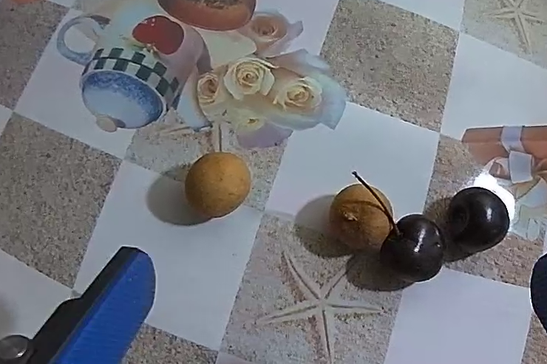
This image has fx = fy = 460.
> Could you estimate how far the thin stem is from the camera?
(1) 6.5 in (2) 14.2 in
(1)
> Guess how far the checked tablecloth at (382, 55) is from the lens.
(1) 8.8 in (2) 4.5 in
(1)
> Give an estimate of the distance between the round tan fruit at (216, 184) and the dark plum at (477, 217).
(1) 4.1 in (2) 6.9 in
(1)
